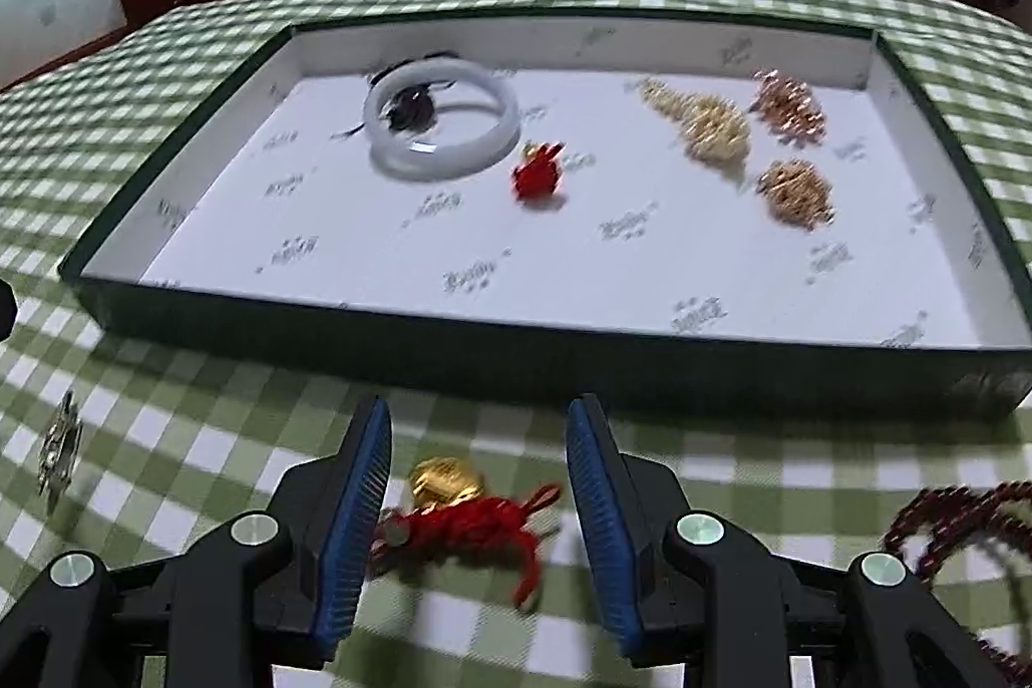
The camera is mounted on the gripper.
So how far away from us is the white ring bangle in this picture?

0.254 m

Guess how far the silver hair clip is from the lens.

0.173 m

